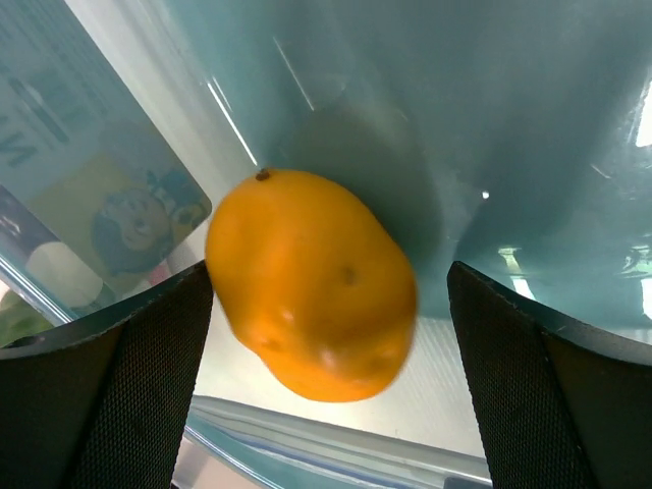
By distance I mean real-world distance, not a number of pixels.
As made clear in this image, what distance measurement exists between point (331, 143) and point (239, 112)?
4.0 cm

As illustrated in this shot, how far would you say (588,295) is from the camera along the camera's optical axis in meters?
0.14

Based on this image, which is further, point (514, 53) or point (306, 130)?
point (306, 130)

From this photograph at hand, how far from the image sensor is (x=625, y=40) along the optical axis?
97 millimetres

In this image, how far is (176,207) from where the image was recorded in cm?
15.6

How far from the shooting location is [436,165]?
137 millimetres

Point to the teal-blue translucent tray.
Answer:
[458, 92]

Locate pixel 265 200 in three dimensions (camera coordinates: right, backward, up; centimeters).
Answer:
(-2.1, -12.9, 1.0)

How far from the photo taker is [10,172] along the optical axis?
4.53 inches

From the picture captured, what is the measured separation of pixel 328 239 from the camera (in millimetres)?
125

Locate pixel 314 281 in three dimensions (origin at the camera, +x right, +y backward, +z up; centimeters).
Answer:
(-0.5, -12.2, -1.5)

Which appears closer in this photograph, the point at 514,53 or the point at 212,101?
the point at 514,53

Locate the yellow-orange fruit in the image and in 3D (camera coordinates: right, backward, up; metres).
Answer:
(311, 285), at (-0.006, -0.121, -0.016)

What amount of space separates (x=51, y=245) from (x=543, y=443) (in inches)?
5.72

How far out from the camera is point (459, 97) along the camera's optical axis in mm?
121

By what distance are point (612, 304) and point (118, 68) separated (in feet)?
0.70

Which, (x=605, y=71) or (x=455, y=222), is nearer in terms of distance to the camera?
(x=605, y=71)

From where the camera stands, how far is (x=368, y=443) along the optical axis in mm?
316

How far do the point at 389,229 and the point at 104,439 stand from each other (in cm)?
11.8
